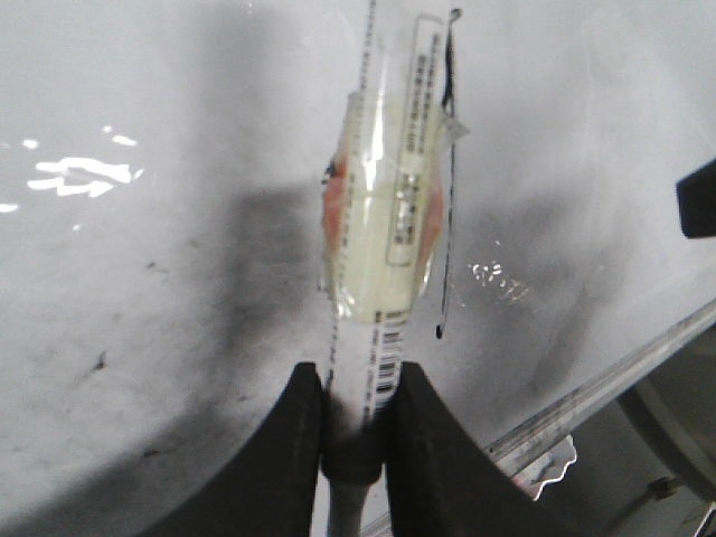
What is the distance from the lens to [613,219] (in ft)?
0.909

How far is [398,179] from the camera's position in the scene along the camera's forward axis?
0.303 ft

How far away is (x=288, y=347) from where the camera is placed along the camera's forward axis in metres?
0.141

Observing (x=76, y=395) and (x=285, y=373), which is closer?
(x=76, y=395)

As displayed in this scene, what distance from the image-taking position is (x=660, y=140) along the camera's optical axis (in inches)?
12.03

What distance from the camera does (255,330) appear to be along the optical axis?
0.437ft

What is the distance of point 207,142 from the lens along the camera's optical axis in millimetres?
117

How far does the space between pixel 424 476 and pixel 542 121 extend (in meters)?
0.168

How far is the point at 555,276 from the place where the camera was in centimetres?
24.2

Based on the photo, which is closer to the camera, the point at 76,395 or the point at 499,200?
the point at 76,395

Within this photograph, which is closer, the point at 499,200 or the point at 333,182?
the point at 333,182

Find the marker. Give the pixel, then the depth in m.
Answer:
(387, 223), 0.094 m

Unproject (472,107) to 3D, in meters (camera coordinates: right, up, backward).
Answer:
(0.037, 0.044, -0.178)

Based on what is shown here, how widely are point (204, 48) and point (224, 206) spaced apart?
0.107 ft

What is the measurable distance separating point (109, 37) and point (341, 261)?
59mm

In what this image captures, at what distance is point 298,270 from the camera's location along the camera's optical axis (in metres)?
0.139

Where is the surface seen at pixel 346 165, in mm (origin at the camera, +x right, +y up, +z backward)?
(-2, 14, -95)
